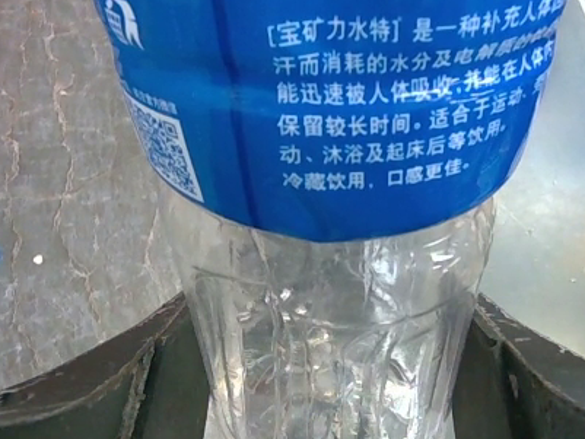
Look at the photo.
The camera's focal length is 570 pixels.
The distance from the camera to pixel column 549, row 308 is 53 centimetres.
The range offset of pixel column 498, row 379 beyond pixel column 242, row 40 is 3 centimetres.
The segment joining pixel column 498, row 379 and pixel column 328, row 327 has a length of 3 centimetres.
The 3D distance between pixel column 242, row 40 and pixel column 549, row 308 comes to 54 centimetres.
The camera sees pixel column 328, row 327 at a depth of 10 centimetres.
The camera's distance to pixel column 362, row 164 comes out to 7 centimetres.
From the lens, pixel column 75, row 395 is about 8 centimetres away.
